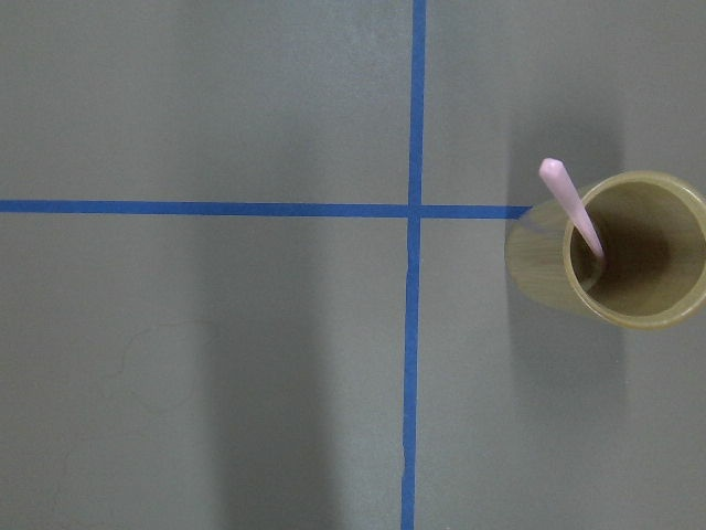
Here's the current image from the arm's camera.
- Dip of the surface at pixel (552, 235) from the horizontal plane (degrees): 90
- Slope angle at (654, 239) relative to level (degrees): 90
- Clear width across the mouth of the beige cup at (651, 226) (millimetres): 73
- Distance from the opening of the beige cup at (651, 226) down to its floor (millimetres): 122
